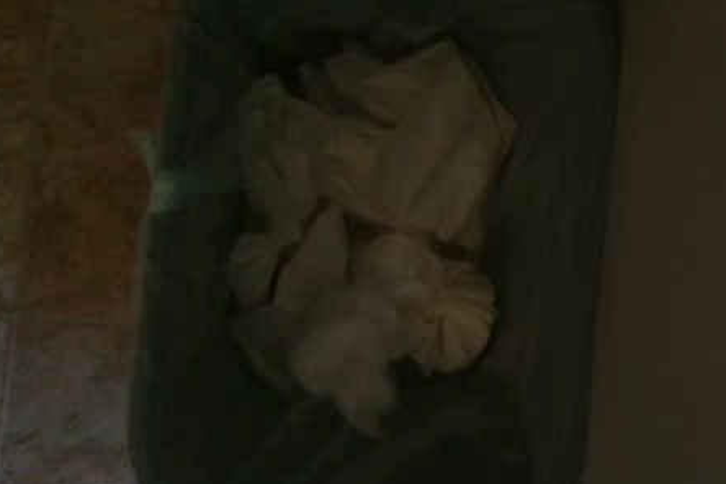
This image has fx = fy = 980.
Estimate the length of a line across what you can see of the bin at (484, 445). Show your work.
Real size: about 28.3 cm
Opposite edges: (149, 211), (602, 246)
Size in pixels = sqrt((602 - 149)^2 + (246 - 211)^2) = 454 px
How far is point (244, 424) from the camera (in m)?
0.725
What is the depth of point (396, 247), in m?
0.813
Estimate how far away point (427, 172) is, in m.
0.797
